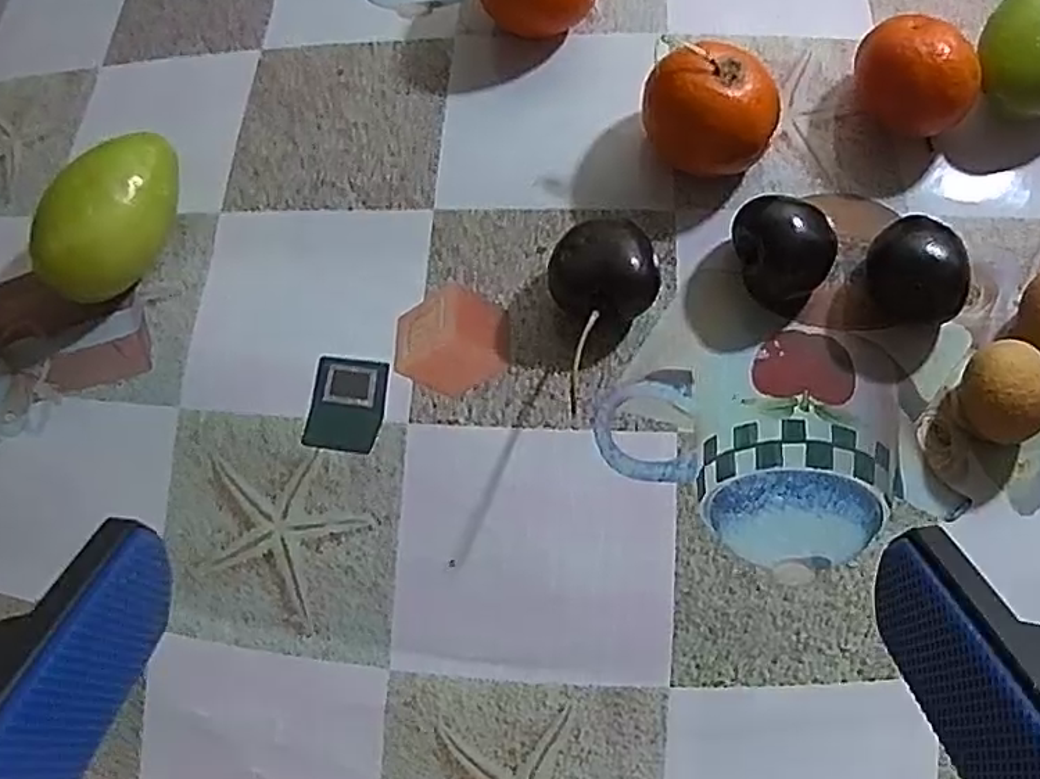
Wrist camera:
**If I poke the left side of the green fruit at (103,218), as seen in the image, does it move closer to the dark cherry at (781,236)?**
Yes.

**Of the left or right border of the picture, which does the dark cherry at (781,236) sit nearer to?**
Right.

